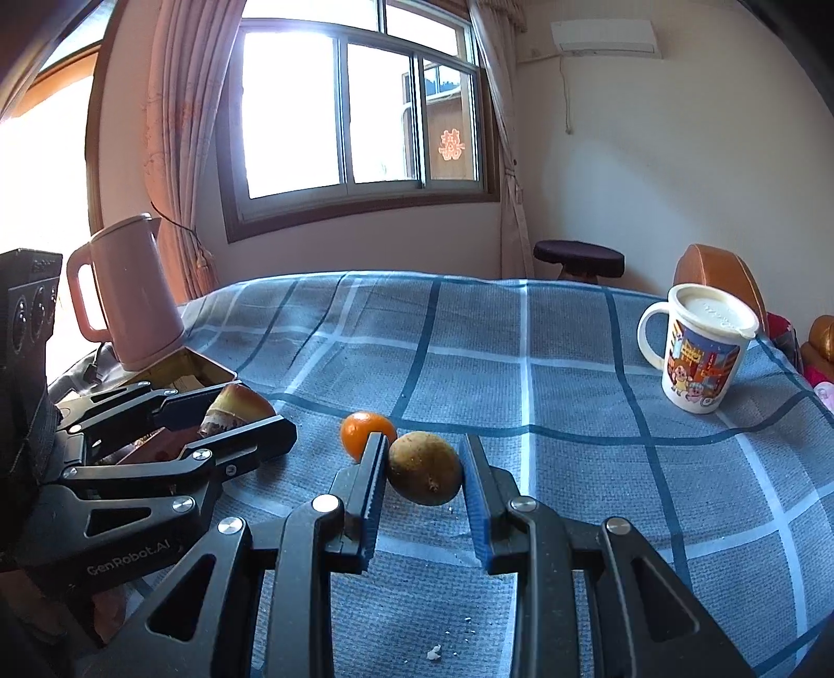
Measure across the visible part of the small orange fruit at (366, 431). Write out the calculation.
Real size ≈ 3.5 cm
Opposite edges: (342, 444), (389, 420)
Size in pixels = √((389 − 342)² + (444 − 420)²) = 53 px
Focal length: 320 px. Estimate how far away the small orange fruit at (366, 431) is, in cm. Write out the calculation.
Distance = focal length × real size / size in pixels = 320 × 3.5 / 53 = 21.1 cm
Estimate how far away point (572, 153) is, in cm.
175.5
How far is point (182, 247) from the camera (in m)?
0.791
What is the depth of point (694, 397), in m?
0.206
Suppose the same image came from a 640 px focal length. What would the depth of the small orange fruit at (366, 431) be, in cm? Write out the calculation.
Distance = focal length × real size / size in pixels = 640 × 3.5 / 53 = 42.3 cm
